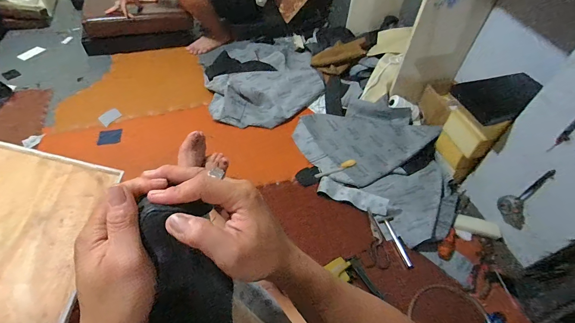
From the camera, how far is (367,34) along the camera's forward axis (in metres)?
1.609

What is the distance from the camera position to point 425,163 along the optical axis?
1142mm

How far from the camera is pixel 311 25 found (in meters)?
1.694

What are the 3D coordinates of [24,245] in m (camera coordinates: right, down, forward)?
(-0.658, 0.210, 0.771)

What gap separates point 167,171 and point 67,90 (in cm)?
136.5

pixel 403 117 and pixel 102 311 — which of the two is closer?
pixel 102 311

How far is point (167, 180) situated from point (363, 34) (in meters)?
1.560

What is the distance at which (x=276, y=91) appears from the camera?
4.446 feet

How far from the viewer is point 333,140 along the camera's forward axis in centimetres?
124.5

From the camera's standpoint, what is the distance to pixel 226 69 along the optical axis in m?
1.537

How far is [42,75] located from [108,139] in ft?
2.002

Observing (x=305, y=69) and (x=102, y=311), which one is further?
(x=305, y=69)

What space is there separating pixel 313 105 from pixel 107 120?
86.1cm

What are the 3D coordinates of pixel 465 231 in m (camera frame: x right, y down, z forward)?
(0.603, 0.237, 1.045)

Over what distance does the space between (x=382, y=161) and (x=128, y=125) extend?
38.18 inches

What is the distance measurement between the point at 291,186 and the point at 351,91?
57.0 cm

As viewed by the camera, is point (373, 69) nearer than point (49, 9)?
Yes

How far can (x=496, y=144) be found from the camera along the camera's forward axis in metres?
0.970

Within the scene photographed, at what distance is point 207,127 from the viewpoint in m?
1.250

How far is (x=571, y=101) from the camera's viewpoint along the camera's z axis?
735 mm

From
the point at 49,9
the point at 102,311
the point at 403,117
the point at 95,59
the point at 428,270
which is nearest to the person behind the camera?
the point at 102,311

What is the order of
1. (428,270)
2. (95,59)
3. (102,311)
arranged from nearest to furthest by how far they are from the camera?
(102,311), (428,270), (95,59)

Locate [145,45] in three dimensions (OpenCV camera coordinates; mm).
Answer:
(-726, -594, 1581)
